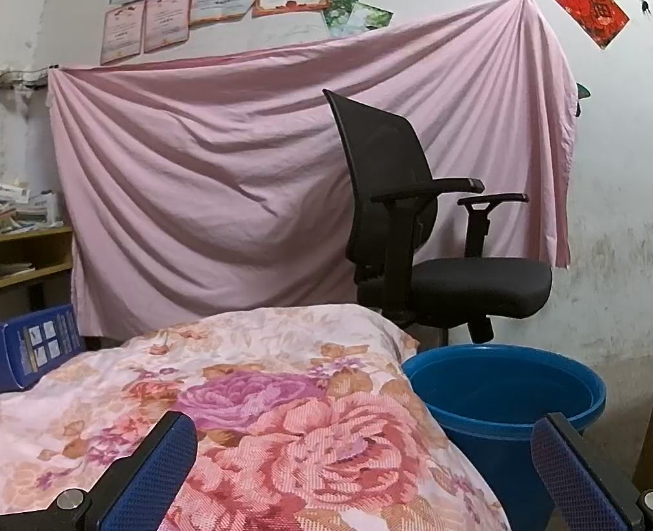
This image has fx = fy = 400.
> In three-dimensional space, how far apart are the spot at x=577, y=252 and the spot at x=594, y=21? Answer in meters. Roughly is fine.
1.05 m
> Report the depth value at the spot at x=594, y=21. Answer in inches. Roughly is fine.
47 in
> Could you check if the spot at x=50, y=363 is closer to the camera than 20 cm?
nope
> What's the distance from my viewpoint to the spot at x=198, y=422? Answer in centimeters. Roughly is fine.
28 cm
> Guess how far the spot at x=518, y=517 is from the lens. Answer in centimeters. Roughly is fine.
36 cm
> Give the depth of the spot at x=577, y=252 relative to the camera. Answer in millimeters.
1325 mm
